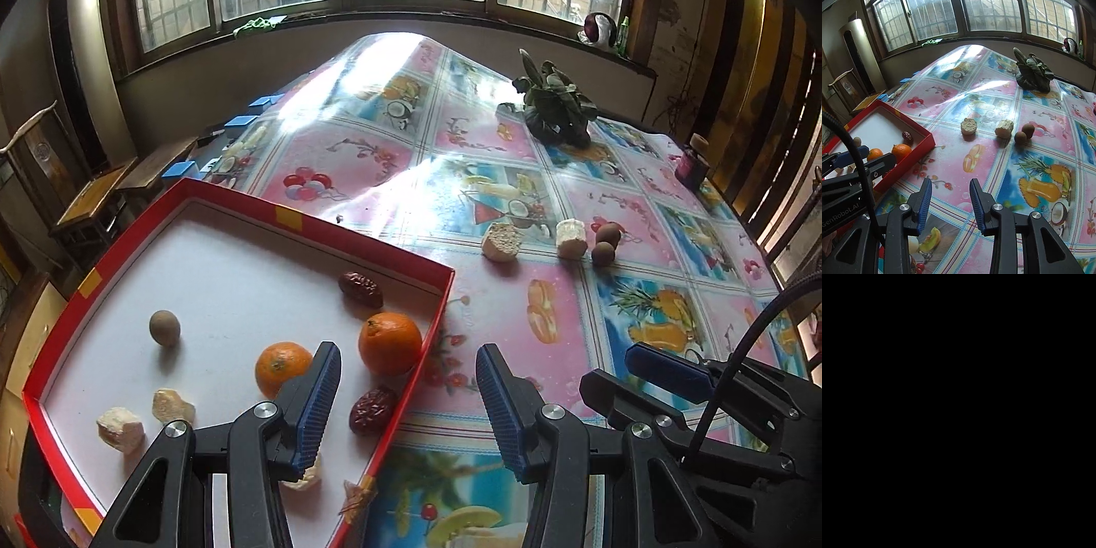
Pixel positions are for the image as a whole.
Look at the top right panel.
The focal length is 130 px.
quick check: the spot at pixel (1018,124) or the spot at pixel (982,221) closer to cam?
A. the spot at pixel (982,221)
B. the spot at pixel (1018,124)
A. the spot at pixel (982,221)
Report the depth value at the dark leafy plant seen at (1033,72).
A. 12.4 inches
B. 7.6 inches
A. 12.4 inches
Does the round pale slice seen at (969,126) appear closer to the camera than the spot at pixel (908,219) in this picture?
A. No
B. Yes
A. No
Can you tell me whether the spot at pixel (1056,147) or the spot at pixel (1054,193) is closer to the camera?
A. the spot at pixel (1054,193)
B. the spot at pixel (1056,147)
A. the spot at pixel (1054,193)
